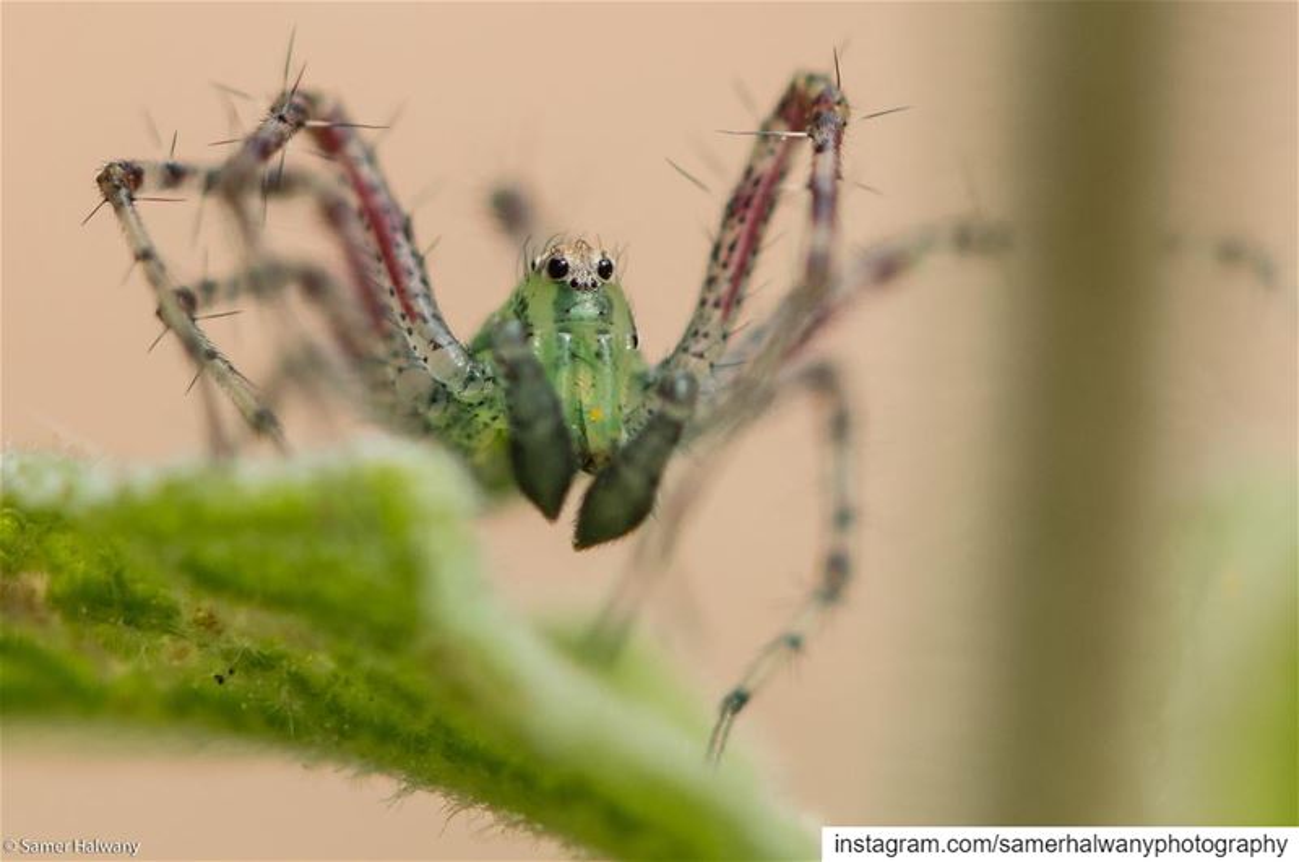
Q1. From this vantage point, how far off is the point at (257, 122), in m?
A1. 0.06 m.

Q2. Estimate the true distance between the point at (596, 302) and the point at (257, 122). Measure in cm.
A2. 1 cm.

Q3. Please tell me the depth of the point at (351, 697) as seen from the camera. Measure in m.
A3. 0.04 m.

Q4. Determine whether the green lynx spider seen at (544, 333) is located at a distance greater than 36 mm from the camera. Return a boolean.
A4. True

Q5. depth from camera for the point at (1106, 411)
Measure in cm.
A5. 5 cm.

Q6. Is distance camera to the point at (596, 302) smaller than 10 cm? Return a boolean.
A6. True

